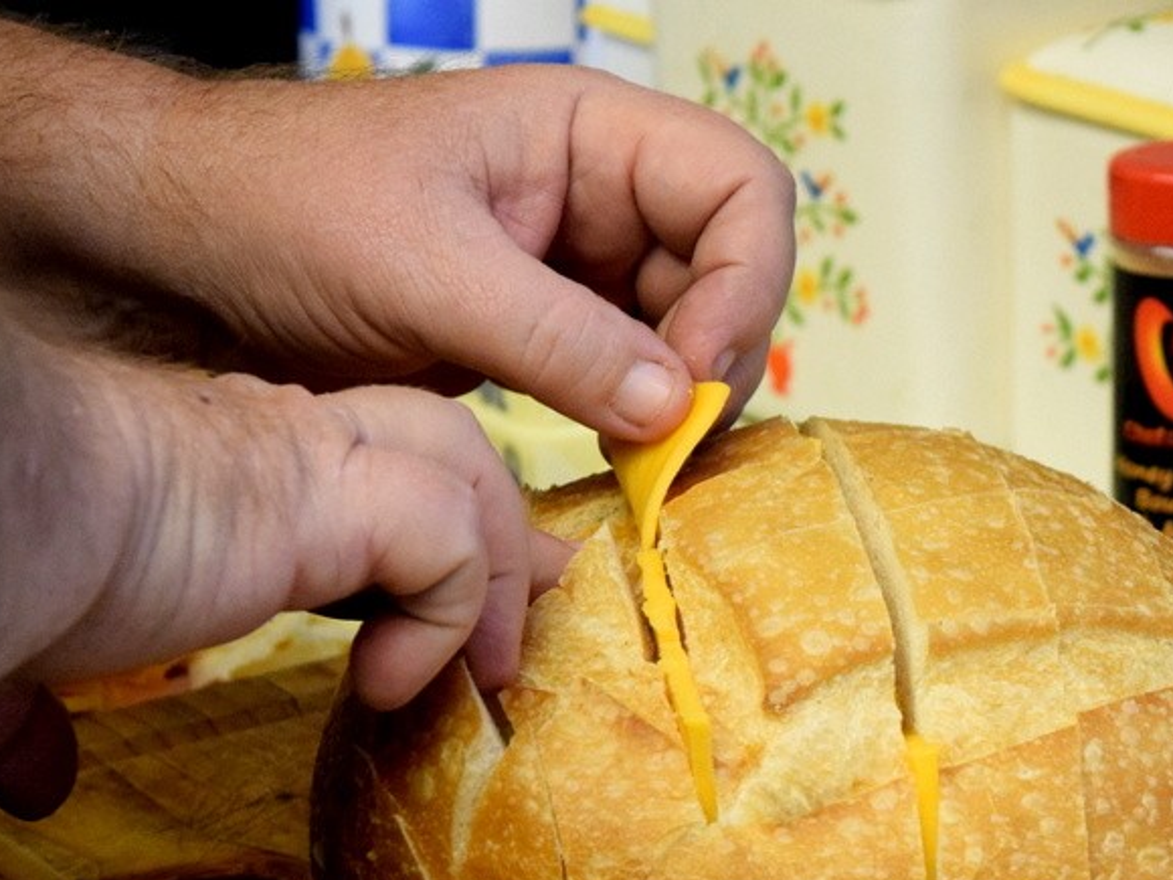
At full length, the slice of cheddar cheese @ column 658, row 595 measures close to 100 mm.
